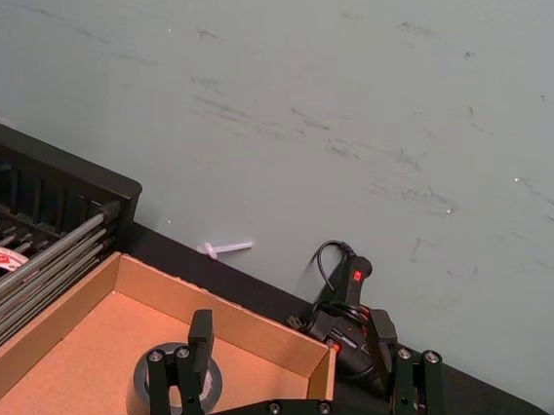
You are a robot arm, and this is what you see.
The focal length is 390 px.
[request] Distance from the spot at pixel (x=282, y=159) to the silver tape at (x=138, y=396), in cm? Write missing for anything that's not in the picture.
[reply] 23.8 centimeters
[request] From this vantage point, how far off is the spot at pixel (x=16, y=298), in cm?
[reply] 22.6 centimeters
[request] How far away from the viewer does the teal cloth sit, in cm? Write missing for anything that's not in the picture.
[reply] missing
